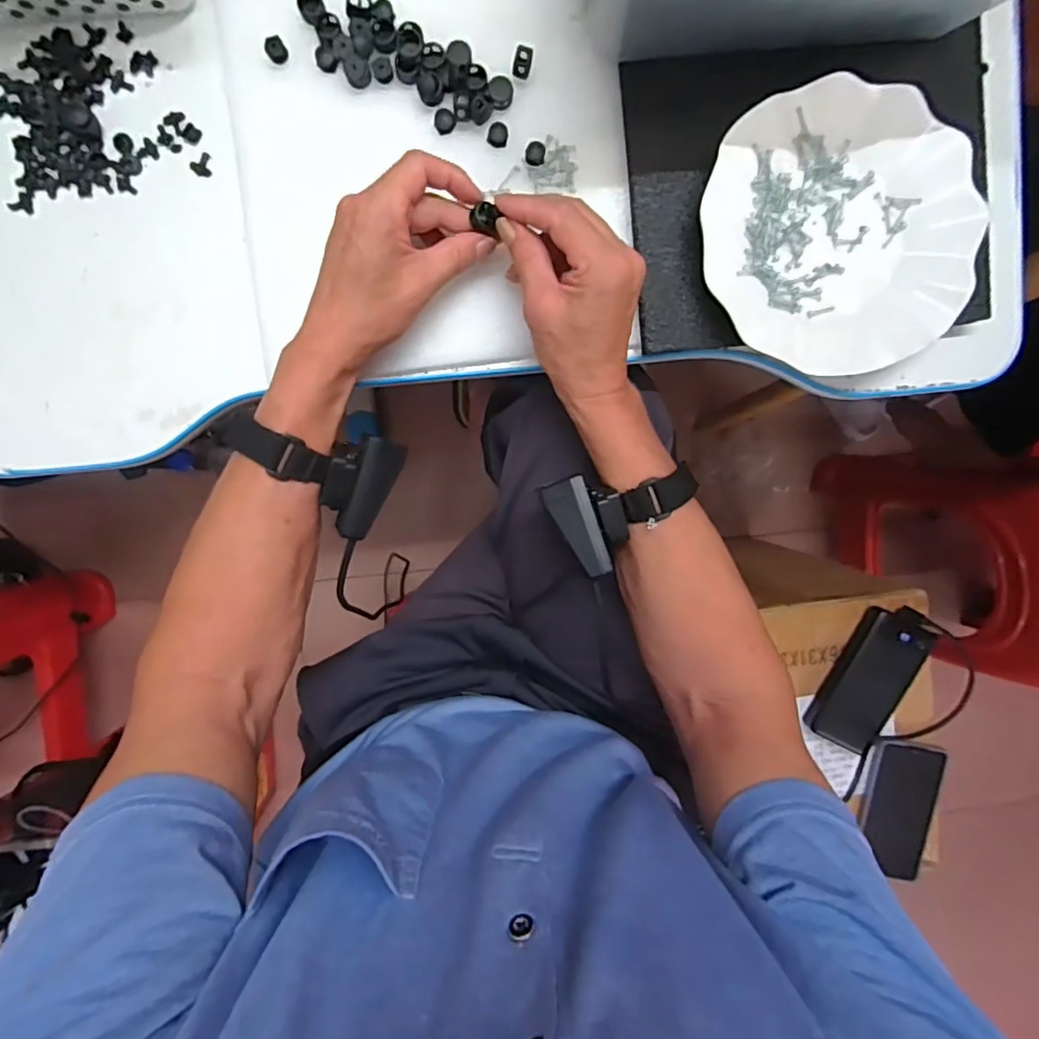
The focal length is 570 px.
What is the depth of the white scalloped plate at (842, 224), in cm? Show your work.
Edges: (842, 71), (842, 377)
Actual size across the line of sight: about 20.6 cm
Size in pixels = 377 - 71 = 306 px
Distance = focal length * actual size / size in pixels = 570 * 20.6 / 306 = 38.4 cm
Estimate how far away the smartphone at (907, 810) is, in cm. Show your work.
Edges: (917, 743), (886, 876)
Actual size across the line of sight: about 15.5 cm
Size in pixels = sqrt((917 - 886)^2 + (876 - 743)^2) = 137 px
Distance = focal length * actual size / size in pixels = 570 * 15.5 / 137 = 64.5 cm
